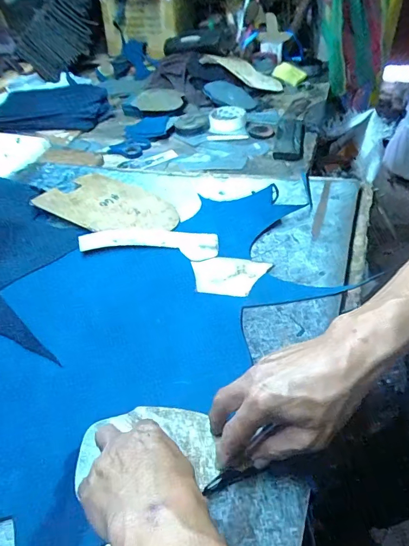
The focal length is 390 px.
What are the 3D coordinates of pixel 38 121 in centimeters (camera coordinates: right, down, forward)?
(-41.8, -38.2, 97.6)

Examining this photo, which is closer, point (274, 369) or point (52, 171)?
point (274, 369)

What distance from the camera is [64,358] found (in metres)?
0.462

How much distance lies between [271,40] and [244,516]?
122.0 centimetres

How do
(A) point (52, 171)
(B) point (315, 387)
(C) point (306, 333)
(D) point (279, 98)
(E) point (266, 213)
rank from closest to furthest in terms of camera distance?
(B) point (315, 387)
(C) point (306, 333)
(E) point (266, 213)
(A) point (52, 171)
(D) point (279, 98)

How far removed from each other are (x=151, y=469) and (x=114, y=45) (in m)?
1.306

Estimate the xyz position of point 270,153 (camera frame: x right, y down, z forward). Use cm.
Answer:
(13.3, -23.8, 77.4)

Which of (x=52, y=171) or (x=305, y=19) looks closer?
(x=52, y=171)

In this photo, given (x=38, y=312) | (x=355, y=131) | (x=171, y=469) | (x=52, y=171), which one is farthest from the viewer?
(x=355, y=131)

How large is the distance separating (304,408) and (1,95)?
45.13 inches

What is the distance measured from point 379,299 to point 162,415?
0.238m

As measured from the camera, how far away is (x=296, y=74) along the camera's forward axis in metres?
1.102

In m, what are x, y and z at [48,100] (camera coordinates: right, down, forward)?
(-0.408, -0.450, 1.012)

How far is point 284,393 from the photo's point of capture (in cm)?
28.8

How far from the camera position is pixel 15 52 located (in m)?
1.140

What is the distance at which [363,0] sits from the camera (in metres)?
1.044

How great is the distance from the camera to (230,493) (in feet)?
1.114

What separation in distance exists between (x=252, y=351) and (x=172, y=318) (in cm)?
11.0

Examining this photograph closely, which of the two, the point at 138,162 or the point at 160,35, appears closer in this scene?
the point at 138,162

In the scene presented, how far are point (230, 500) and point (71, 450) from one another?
16.3 cm

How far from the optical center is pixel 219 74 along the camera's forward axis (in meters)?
1.061

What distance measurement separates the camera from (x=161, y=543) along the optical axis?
19.1 centimetres

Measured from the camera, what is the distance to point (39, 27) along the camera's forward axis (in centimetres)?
117.4
